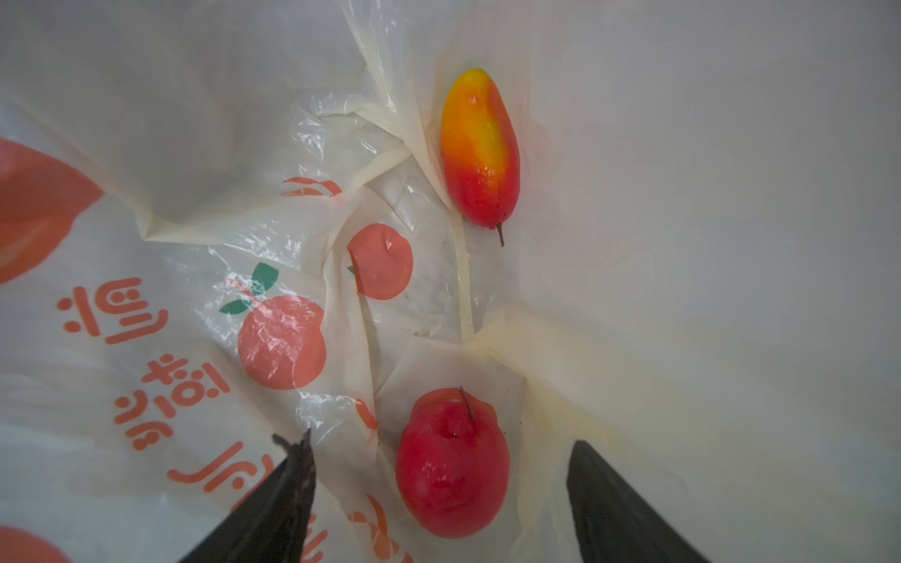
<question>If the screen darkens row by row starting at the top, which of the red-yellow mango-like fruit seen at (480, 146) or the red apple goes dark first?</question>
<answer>the red-yellow mango-like fruit</answer>
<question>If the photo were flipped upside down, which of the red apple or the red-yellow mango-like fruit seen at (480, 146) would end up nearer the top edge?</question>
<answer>the red apple</answer>
